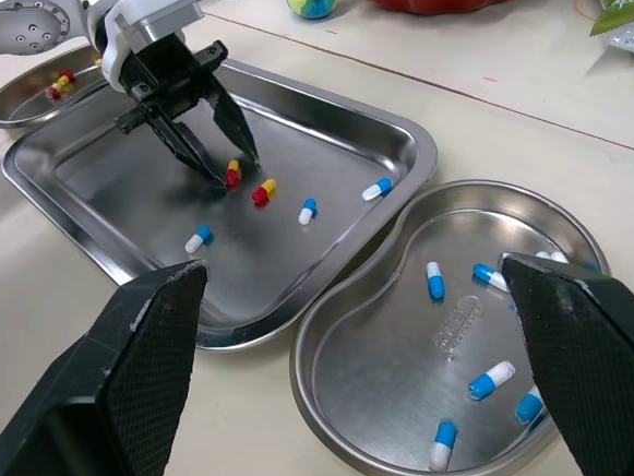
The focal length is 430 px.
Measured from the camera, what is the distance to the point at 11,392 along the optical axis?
0.723 ft

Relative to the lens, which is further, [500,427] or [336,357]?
[336,357]

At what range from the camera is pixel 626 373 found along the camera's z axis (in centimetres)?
6.2

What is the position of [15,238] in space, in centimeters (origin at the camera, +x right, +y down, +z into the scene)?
(-21.7, 0.0, 30.2)

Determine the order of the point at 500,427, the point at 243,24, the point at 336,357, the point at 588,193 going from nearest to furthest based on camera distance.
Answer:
the point at 500,427 → the point at 336,357 → the point at 588,193 → the point at 243,24

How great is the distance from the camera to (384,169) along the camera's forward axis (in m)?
0.303

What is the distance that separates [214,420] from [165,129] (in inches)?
8.10

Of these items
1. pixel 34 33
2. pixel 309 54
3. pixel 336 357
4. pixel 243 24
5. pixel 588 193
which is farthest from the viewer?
pixel 243 24

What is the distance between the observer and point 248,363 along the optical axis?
0.706ft

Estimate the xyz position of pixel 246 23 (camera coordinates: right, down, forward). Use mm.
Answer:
(-84, -254, 504)

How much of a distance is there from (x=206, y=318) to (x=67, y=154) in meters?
0.243

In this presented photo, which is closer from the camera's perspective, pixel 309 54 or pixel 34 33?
pixel 34 33

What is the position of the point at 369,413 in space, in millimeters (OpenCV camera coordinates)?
(24, 79, 190)

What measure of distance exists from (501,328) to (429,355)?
4.0cm

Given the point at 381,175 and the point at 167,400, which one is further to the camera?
the point at 381,175

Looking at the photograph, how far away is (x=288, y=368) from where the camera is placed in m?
0.211

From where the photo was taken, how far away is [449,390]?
196 mm

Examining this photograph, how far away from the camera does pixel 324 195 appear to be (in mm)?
296

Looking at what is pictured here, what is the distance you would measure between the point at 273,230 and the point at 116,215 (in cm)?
12.1

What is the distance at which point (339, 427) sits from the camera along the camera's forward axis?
0.183 m

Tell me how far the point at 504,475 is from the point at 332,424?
0.070 metres

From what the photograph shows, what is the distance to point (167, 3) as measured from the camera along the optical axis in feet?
0.797

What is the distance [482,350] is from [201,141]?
0.271 m
